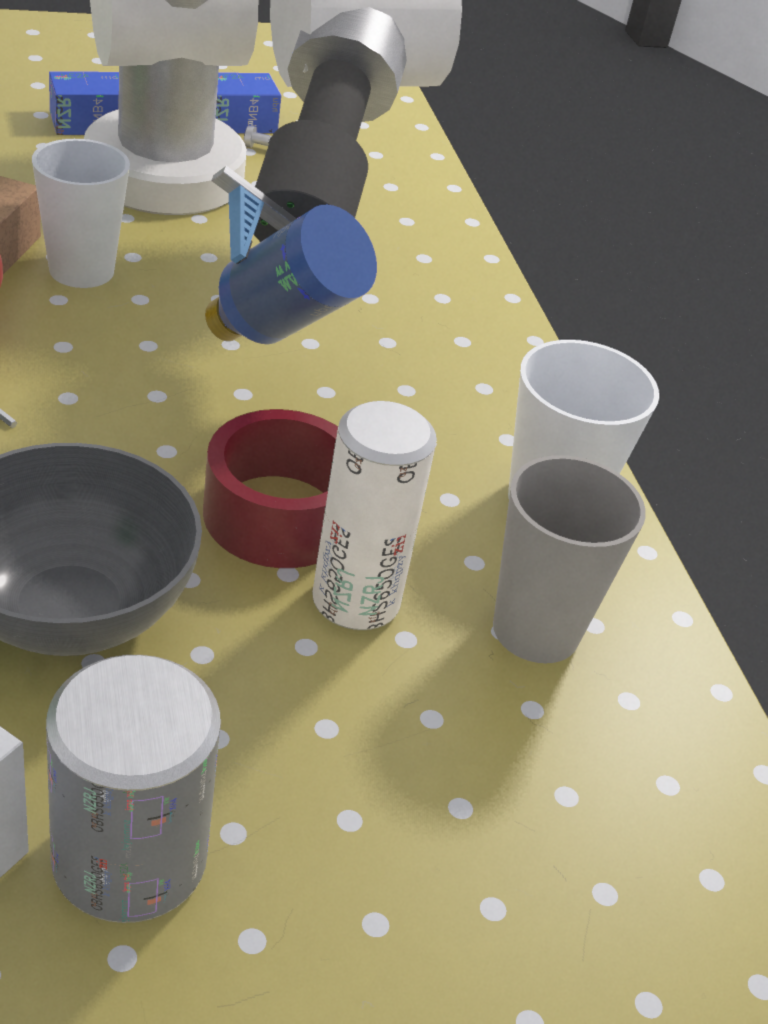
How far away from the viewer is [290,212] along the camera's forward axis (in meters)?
0.863

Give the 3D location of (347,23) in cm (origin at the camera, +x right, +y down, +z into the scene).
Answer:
(-2.5, -33.4, 91.2)

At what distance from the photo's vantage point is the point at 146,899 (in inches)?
23.86

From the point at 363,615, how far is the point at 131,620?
0.142 meters

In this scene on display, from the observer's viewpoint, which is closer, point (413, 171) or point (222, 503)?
point (222, 503)

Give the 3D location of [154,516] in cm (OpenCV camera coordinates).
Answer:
(-13.4, 0.3, 77.9)

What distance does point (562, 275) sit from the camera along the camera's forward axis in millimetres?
2634

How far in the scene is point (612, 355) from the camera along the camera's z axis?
860 mm

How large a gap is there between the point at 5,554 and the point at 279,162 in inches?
12.08

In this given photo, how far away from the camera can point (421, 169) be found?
1.227 m

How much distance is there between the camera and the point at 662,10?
354.4 cm

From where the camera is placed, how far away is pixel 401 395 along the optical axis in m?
0.961

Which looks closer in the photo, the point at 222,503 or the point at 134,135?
the point at 222,503

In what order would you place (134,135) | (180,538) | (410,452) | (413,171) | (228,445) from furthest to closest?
(413,171), (134,135), (228,445), (180,538), (410,452)

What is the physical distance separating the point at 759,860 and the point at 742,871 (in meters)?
0.013

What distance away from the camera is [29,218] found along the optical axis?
3.337ft

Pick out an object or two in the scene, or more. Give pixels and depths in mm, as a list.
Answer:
- cup (583, 394): 880 mm

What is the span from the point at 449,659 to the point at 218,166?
0.526 metres
